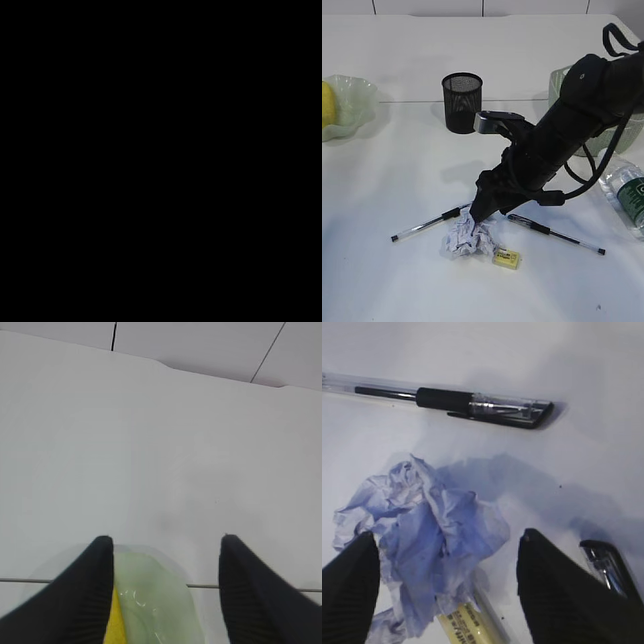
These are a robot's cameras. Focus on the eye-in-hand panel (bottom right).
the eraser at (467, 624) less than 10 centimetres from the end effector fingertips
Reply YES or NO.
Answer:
YES
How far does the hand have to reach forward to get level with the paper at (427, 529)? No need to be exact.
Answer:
Roughly 1 centimetre.
